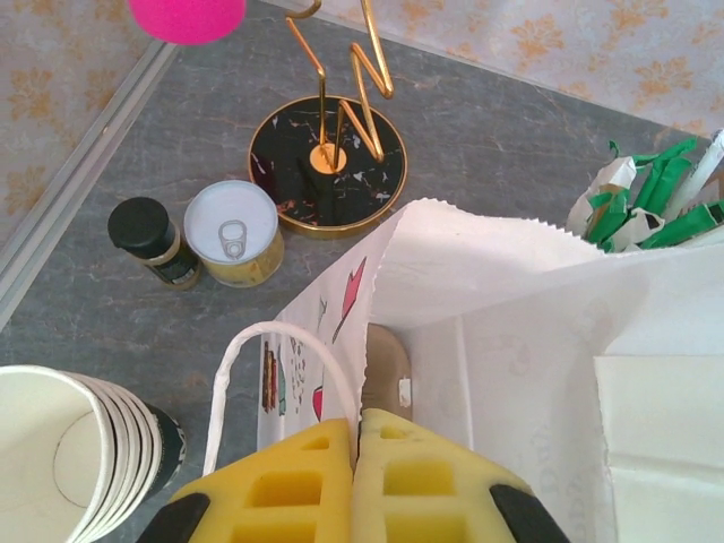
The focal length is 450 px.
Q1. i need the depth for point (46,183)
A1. 47.3cm

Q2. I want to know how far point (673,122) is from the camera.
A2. 52.1cm

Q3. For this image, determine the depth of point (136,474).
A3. 23.4cm

